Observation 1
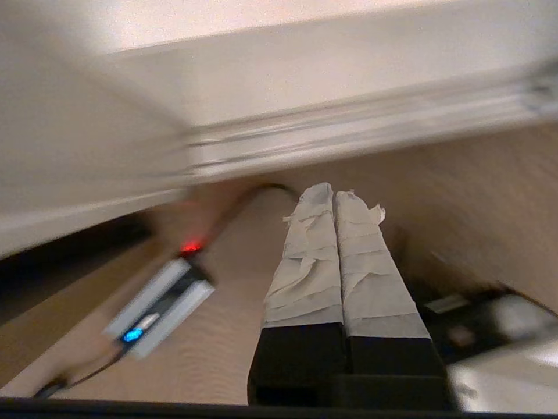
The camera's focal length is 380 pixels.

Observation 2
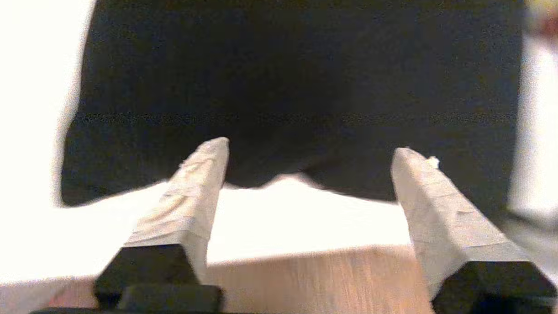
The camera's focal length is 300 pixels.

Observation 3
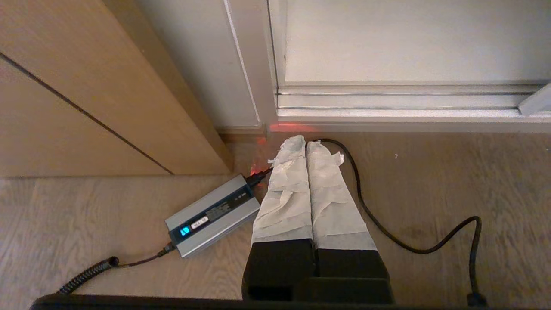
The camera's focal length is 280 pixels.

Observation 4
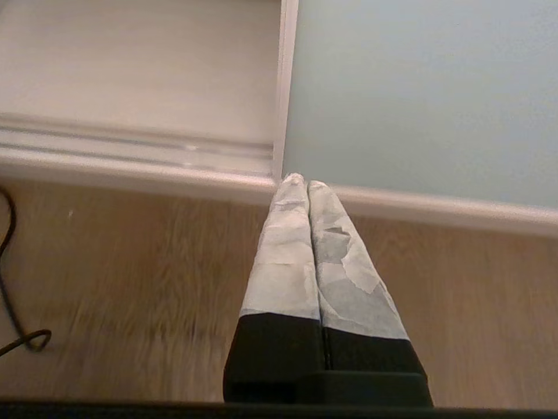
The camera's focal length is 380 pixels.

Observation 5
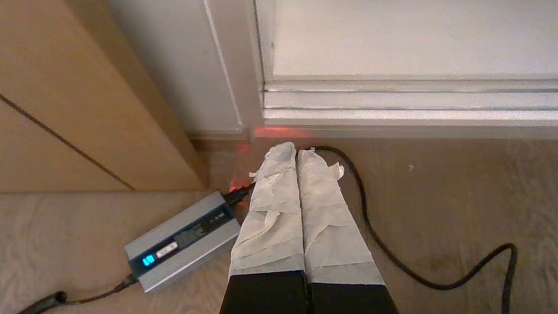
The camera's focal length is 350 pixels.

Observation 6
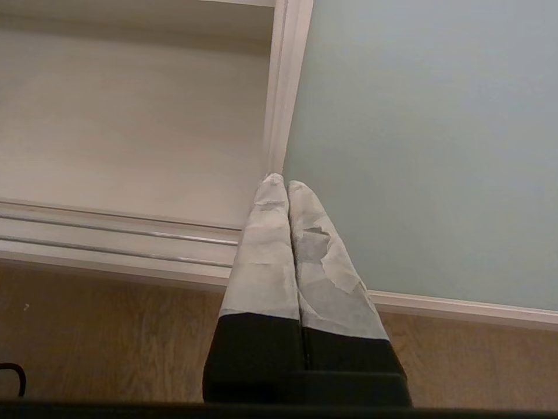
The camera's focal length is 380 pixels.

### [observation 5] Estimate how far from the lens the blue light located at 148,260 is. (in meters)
0.645

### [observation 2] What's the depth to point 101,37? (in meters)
0.294

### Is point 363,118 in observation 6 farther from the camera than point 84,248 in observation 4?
no

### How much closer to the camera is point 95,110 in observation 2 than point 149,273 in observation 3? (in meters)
0.402

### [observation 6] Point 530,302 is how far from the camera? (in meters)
0.649

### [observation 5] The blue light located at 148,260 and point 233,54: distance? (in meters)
0.412

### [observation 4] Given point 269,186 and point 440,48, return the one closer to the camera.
point 440,48

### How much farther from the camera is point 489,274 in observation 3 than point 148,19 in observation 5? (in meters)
0.195

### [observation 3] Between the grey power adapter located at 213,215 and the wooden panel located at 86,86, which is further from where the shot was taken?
grey power adapter

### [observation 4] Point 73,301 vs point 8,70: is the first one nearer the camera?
yes

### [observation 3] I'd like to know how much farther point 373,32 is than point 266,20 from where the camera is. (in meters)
0.348

